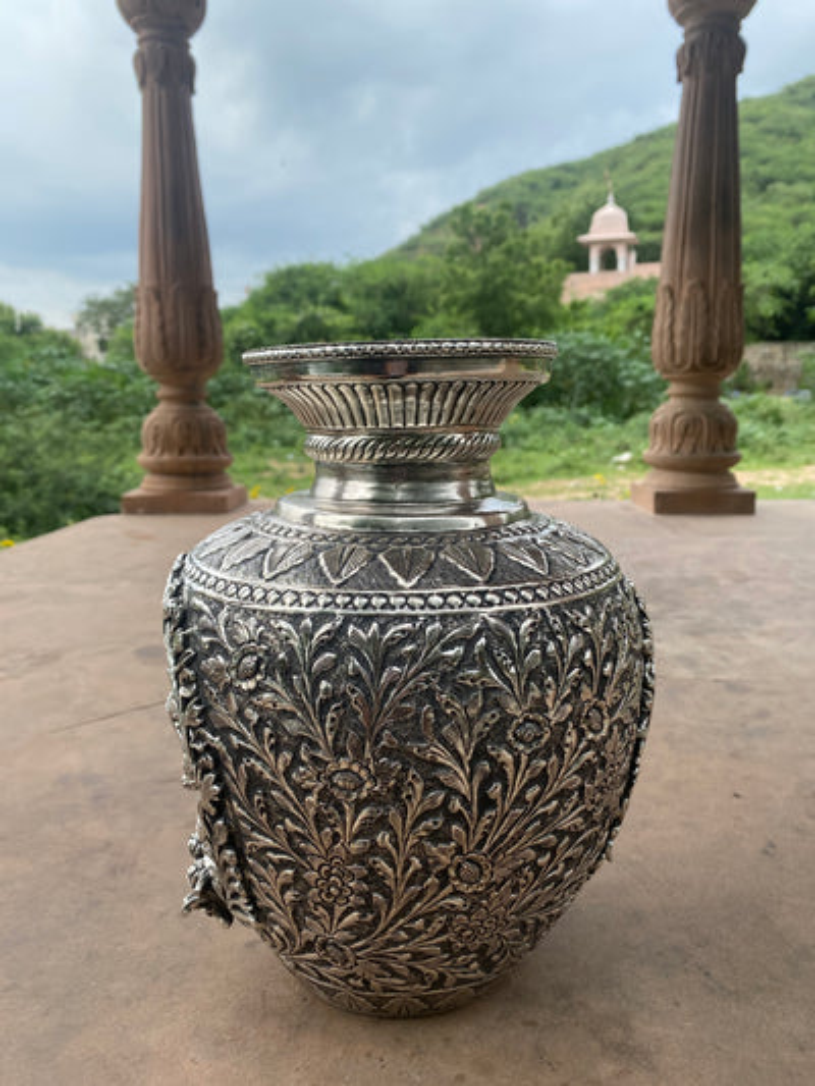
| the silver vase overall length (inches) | 13.1 |
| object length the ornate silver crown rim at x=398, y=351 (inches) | 6.0 |
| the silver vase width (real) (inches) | 9.3 |
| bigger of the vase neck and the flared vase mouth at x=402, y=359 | flared vase mouth |
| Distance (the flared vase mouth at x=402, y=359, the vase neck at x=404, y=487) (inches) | 2.7 |
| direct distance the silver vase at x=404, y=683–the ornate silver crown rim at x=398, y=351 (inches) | 6.3 |
